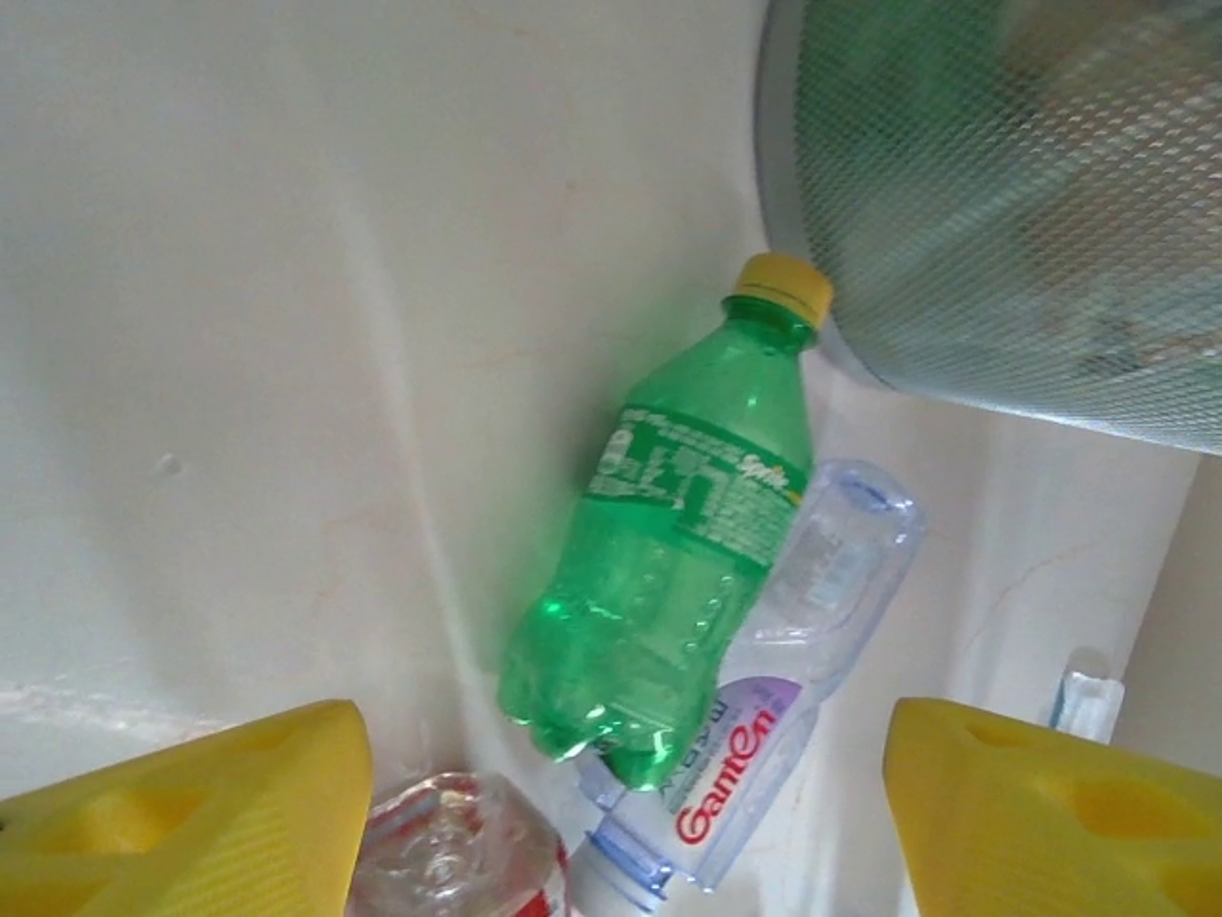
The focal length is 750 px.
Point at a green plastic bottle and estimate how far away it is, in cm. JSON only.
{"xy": [694, 495], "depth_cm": 20.0}
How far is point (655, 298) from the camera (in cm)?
24.7
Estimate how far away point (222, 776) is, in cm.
7.1
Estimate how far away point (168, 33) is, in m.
0.154
